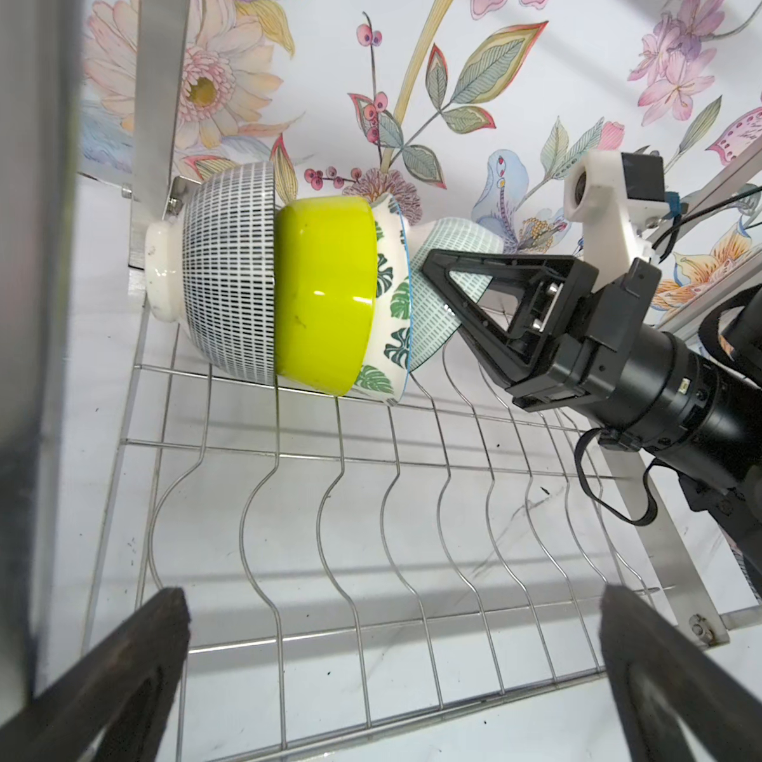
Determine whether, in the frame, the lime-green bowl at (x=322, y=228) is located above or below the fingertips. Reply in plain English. The lime-green bowl at (x=322, y=228) appears above the fingertips in the frame.
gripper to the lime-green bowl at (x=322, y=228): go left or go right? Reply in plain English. Looks like left.
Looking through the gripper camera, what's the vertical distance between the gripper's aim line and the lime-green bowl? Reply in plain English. You need 5.1 centimetres up.
